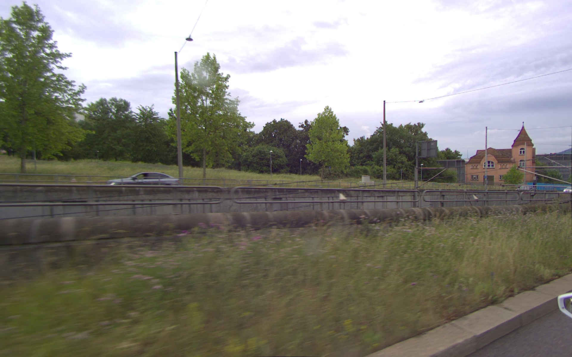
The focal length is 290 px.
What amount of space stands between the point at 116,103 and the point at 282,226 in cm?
5697

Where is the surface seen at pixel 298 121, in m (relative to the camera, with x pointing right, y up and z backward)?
(2.09, 11.67, -60.41)

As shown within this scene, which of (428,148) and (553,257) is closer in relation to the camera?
(553,257)

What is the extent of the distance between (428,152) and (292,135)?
1014 inches

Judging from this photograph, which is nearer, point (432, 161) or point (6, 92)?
point (6, 92)

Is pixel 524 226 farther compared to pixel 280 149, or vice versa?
pixel 280 149

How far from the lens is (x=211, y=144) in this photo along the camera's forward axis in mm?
30234

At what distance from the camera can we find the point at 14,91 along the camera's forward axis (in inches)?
965

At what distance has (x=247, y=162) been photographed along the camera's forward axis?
52.2m

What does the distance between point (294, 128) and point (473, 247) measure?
58.6 m

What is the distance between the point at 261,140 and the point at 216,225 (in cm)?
5971

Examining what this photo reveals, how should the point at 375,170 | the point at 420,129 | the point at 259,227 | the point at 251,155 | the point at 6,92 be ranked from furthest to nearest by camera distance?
the point at 420,129 > the point at 375,170 > the point at 251,155 > the point at 6,92 > the point at 259,227

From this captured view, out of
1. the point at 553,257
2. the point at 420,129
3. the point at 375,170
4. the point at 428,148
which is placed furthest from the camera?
the point at 420,129

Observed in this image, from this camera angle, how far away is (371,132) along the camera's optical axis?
236 feet

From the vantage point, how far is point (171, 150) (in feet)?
192

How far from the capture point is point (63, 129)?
83.8 ft

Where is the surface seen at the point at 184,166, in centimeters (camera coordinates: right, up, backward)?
(-1624, 214, -4612)

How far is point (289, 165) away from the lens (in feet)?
201

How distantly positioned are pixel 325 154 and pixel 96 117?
1697 inches

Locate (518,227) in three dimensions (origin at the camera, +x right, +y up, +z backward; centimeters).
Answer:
(541, -105, -689)

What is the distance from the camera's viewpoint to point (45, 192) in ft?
37.7

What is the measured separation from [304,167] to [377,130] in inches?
934

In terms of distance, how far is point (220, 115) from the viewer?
28.6 meters
